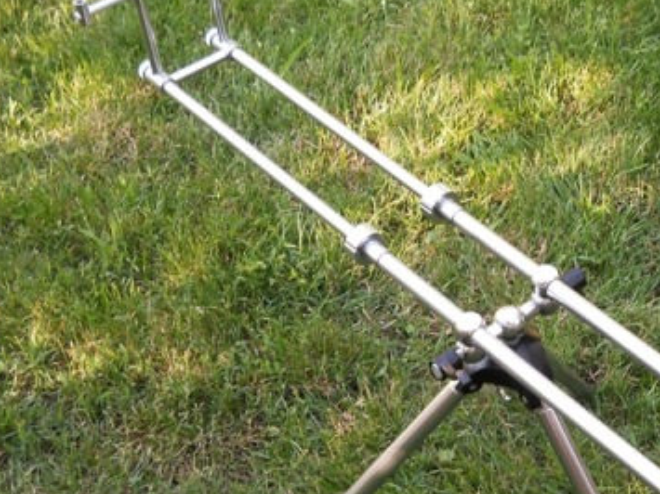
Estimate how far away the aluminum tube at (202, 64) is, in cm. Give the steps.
Edge pixels: (172, 80), (227, 51)
Actual size ≈ 8.6 cm
Apparent size = √((227 − 172)² + (80 − 51)²) = 62 px
Focal length ≈ 1540 px
Depth = focal length × actual size ÷ apparent size = 1540 × 8.6 ÷ 62 = 213.6 cm
